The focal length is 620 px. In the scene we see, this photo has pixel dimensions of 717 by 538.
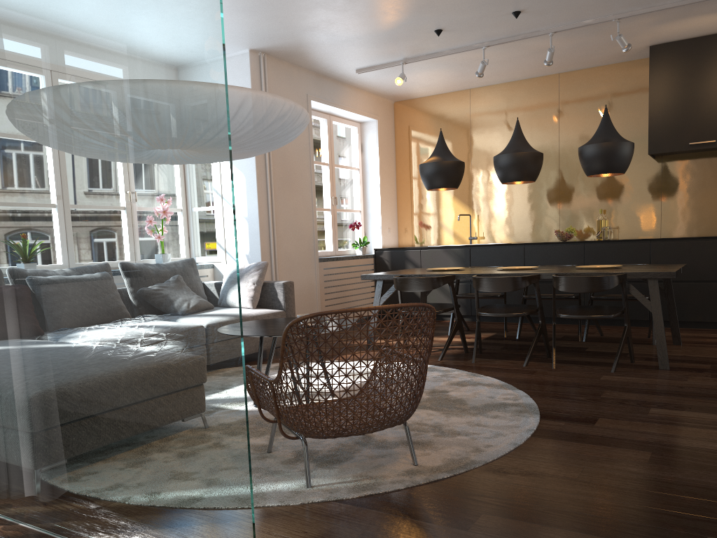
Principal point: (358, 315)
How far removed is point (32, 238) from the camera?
1.98 m

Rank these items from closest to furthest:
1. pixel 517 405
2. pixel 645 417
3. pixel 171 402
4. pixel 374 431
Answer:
pixel 171 402, pixel 374 431, pixel 645 417, pixel 517 405

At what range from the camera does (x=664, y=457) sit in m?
2.62

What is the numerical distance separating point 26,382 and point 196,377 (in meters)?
0.81

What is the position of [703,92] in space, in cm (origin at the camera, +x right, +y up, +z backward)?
(331, 214, -594)

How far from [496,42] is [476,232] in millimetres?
2512

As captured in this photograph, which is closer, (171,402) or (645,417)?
(171,402)

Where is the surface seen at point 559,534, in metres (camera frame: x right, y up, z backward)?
(0.64, -0.70, -1.99)

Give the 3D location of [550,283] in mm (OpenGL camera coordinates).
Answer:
(2081, 349, -6703)

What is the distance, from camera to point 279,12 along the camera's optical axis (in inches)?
193

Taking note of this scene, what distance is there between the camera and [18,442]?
7.12ft

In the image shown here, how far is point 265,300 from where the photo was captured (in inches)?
216

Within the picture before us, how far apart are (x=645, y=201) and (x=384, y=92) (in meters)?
3.31

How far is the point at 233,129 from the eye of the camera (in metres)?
2.84

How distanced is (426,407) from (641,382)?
1.49 metres

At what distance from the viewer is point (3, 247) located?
207 cm

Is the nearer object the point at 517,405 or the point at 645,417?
the point at 645,417

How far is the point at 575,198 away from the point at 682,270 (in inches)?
102

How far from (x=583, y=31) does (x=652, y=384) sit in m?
3.51

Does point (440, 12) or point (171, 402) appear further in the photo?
point (440, 12)

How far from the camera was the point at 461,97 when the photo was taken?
25.2 ft

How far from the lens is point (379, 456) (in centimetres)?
276

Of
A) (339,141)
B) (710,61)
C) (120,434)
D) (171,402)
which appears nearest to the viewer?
(171,402)
